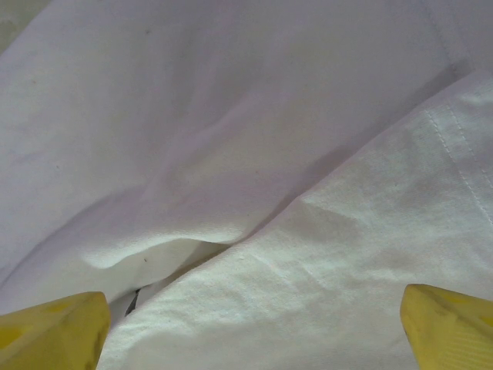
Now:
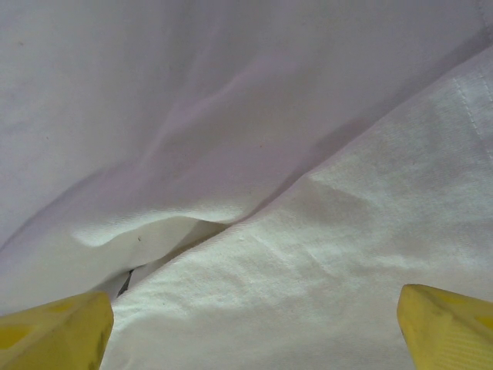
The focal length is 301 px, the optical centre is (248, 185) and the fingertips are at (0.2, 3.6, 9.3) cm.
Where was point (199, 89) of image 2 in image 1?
[198, 121]
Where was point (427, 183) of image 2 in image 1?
[409, 202]
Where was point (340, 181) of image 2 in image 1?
[329, 203]
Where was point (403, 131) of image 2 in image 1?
[384, 156]
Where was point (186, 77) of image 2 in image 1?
[186, 110]
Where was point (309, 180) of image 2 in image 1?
[301, 203]
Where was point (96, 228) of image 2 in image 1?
[105, 251]
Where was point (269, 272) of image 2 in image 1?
[268, 288]
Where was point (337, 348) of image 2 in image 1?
[335, 359]
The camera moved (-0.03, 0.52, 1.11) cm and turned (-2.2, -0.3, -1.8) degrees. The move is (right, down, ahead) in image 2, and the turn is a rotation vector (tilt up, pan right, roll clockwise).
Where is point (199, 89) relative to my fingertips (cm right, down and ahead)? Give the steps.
In image 1: (198, 121)
Lens distortion: small, but the point shifts too little to triangulate reliably
Depth by eye ≈ 12.5 cm
Right of the camera = (x - centre x) · depth / focal length = (199 - 248) · 12.5 / 301 = -2.0 cm
Down from the camera = (y - centre y) · depth / focal length = (89 - 185) · 12.5 / 301 = -4.0 cm
From the fingertips = (right, down, depth) - fingertips = (-2.0, -4.0, 12.5) - (0.2, 3.6, 9.3) = (-2.2, -7.6, 3.2) cm
Would closing now pinch that exact spot? no
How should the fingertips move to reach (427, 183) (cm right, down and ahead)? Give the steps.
In image 1: (409, 202)
Lens distortion: small
Corrected for the turn = (409, 202) rotated by (2.2, 0.3, 1.8) degrees = (410, 196)
Parallax in x = 410 - 427 = -17 px
Pixels from centre = 410 - 248 = 162 px
Depth = (focal length · move right - pixels from centre · move ahead) / parallax = (301 · (-0.03) - 162 · 1.11) / (-17) = (-9.03 - 179.82) / (-17) = -188.85 / (-17) = 11.1 cm
Right of the camera = (x - centre x) · depth / focal length = (427 - 248) · 11.1 / 301 = 6.6 cm
Down from the camera = (y - centre y) · depth / focal length = (183 - 185) · 11.1 / 301 = -0.1 cm
From the fingertips = (right, down, depth) - fingertips = (6.6, -0.1, 11.1) - (0.2, 3.6, 9.3) = (6.4, -3.7, 1.8) cm
Would closing now pinch that exact spot? no
